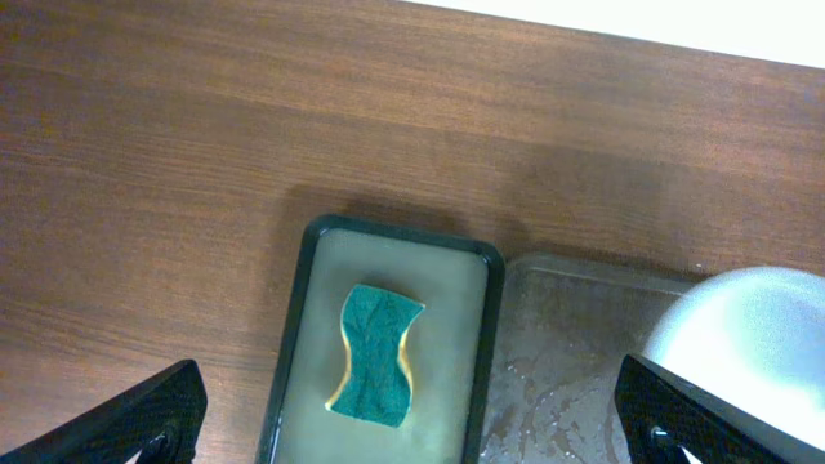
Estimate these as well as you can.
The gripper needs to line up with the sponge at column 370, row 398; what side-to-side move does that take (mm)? Left 38 mm.
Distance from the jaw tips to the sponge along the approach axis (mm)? 196 mm.
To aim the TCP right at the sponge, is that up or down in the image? Down.
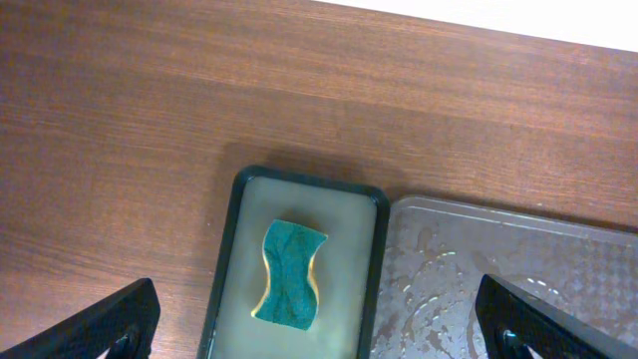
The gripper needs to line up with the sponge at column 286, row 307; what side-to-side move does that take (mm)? Left 38 mm.
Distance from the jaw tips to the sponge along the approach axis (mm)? 197 mm.
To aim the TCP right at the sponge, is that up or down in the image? Down.
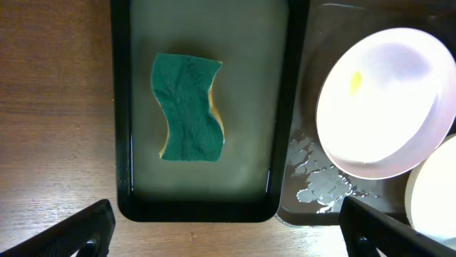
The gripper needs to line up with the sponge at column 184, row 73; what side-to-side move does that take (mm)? Left 45 mm.
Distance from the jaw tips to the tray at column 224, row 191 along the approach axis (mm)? 168 mm.
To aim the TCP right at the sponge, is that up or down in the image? Up.
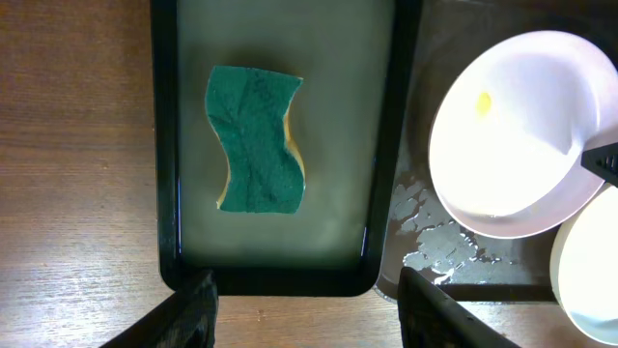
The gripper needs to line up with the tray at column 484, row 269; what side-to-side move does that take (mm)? Right 188 mm.
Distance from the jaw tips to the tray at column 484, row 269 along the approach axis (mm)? 185 mm.
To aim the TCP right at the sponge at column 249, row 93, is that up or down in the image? Up.
